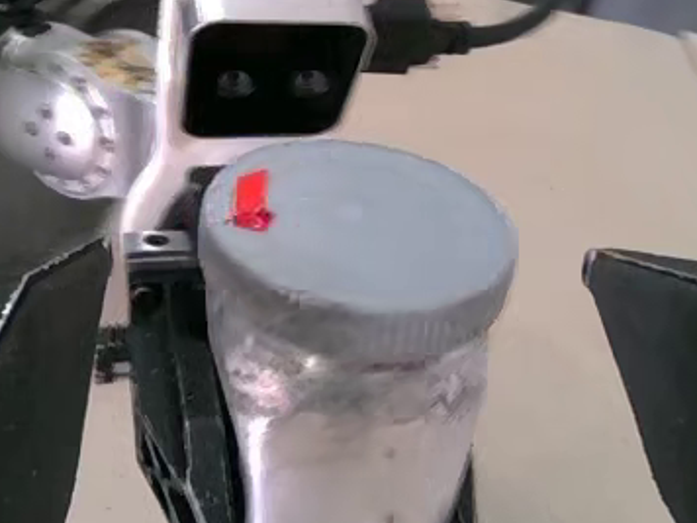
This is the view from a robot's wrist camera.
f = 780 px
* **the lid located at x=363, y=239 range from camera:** 109 mm
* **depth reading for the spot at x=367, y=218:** 113 mm
